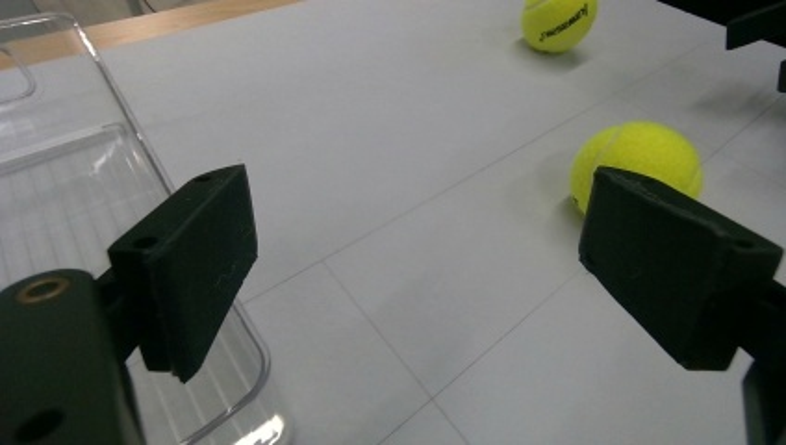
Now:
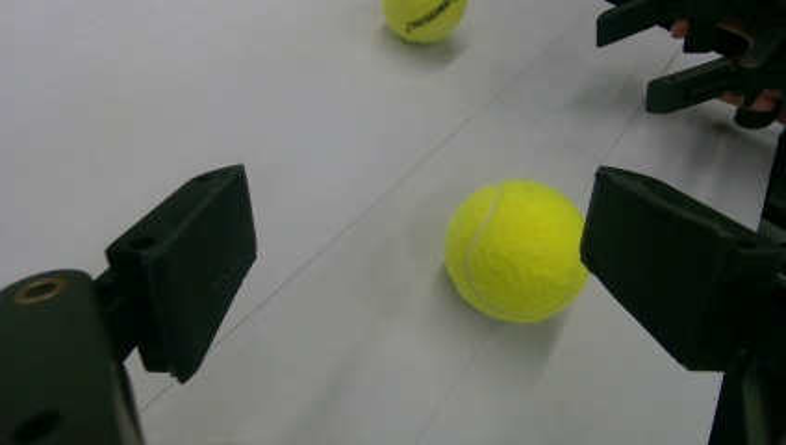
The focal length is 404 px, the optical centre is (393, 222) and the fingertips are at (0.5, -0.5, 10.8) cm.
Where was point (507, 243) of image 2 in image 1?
[627, 154]
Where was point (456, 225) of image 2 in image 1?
[583, 151]
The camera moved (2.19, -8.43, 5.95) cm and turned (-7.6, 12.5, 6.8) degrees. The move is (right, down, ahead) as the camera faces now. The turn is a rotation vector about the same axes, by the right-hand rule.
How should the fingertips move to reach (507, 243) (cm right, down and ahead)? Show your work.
In image 1: (627, 154)
Lens distortion: small
With the camera's turn undone = (627, 154) rotated by (7.6, -12.5, -6.8) degrees = (515, 85)
Shift in y = 85 - 243 = -158 px
Pixels from centre = 85 - 222 = -137 px
Depth = (focal length · move down - pixels from centre · move ahead) / shift = (404 · (-8.43) - (-137) · 5.95) / (-158) = (-3405.72 - (-815.15)) / (-158) = -2590.57 / (-158) = 16.4 cm
Right of the camera = (x - centre x) · depth / focal length = (507 - 393) · 16.4 / 404 = 4.6 cm
Down from the camera = (y - centre y) · depth / focal length = (243 - 222) · 16.4 / 404 = 0.9 cm
Offset = (right, down, depth) - fingertips = (4.6, 0.9, 16.4) - (0.5, -0.5, 10.8) = (4.1, 1.4, 5.6) cm
Between the fingers? no
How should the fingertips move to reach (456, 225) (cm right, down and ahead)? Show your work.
In image 1: (583, 151)
Lens distortion: small
With the camera's turn undone = (583, 151) rotated by (7.6, -12.5, -6.8) degrees = (476, 85)
Shift in y = 85 - 225 = -140 px
Pixels from centre = 85 - 222 = -137 px
Depth = (focal length · move down - pixels from centre · move ahead) / shift = (404 · (-8.43) - (-137) · 5.95) / (-140) = (-3405.72 - (-815.15)) / (-140) = -2590.57 / (-140) = 18.5 cm
Right of the camera = (x - centre x) · depth / focal length = (456 - 393) · 18.5 / 404 = 2.9 cm
Down from the camera = (y - centre y) · depth / focal length = (225 - 222) · 18.5 / 404 = 0.1 cm
Offset = (right, down, depth) - fingertips = (2.9, 0.1, 18.5) - (0.5, -0.5, 10.8) = (2.4, 0.6, 7.7) cm
Between the fingers? no
